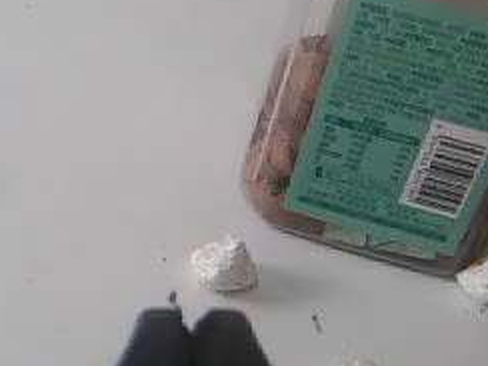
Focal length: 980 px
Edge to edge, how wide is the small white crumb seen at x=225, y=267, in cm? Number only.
1.8
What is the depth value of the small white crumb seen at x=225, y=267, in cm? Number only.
31.9
